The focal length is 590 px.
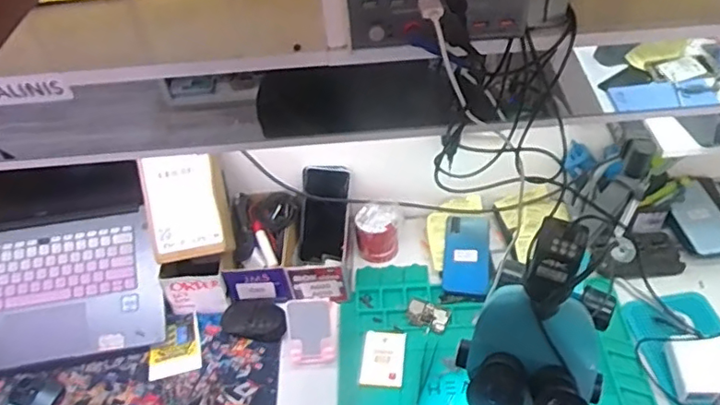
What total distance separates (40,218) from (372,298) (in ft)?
1.845

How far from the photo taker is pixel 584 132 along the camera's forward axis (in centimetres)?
99.0

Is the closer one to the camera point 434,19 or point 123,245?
point 434,19

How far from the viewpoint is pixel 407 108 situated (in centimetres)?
89.0

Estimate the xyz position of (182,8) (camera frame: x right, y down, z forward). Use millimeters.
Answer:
(-178, -196, 614)

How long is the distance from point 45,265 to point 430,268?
2.067 feet

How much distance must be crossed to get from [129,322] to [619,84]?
1088 mm

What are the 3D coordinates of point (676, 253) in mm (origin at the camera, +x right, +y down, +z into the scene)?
(551, 88, 985)

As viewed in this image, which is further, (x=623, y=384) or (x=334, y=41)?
(x=623, y=384)

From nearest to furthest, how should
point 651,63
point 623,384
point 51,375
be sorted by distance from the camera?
point 623,384
point 51,375
point 651,63

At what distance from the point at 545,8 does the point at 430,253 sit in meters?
0.574

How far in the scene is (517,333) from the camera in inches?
21.94

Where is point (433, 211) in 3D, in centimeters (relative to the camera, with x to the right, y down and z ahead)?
(13.8, 1.8, 107.0)

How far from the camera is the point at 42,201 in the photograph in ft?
3.504

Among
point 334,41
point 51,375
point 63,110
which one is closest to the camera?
point 334,41

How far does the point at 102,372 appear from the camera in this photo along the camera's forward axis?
0.920 m

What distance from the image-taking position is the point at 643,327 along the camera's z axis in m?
0.883

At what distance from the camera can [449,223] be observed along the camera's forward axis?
3.444 feet

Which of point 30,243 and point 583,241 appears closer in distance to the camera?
point 583,241

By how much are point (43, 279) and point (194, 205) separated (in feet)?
0.929

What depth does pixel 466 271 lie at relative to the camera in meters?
0.981

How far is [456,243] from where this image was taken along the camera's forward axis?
102.2cm

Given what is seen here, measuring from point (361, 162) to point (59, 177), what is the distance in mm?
535
